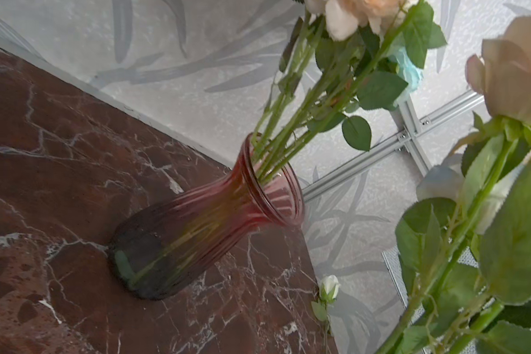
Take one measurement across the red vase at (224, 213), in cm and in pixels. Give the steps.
True span ≈ 22.3 cm
Edges: (123, 283), (291, 168)
Apparent span = sqrt((291 - 123)^2 + (283 - 168)^2) = 204 px
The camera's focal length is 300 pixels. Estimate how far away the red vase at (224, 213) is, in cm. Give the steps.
Distance = focal length * true span / apparent span = 300 * 22.3 / 204 = 32.8 cm
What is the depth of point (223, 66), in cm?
51.0
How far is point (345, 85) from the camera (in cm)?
25.6
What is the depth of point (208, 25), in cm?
44.6
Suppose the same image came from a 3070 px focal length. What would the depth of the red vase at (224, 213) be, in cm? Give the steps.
Distance = focal length * true span / apparent span = 3070 * 22.3 / 204 = 335.6 cm
